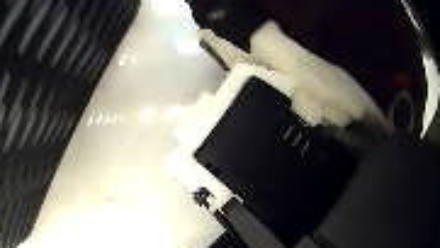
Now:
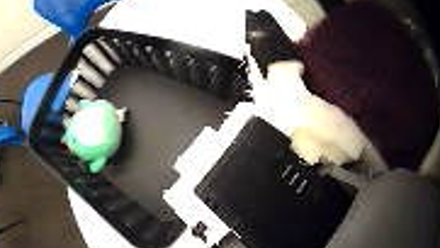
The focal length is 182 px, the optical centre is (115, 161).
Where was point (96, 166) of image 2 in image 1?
out of view
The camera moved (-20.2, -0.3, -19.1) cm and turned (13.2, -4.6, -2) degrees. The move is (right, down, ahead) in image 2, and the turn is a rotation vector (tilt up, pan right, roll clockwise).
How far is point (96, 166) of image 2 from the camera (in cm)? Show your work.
In image 1: out of view, so can't triangulate
Estimated depth ≈ 37.1 cm
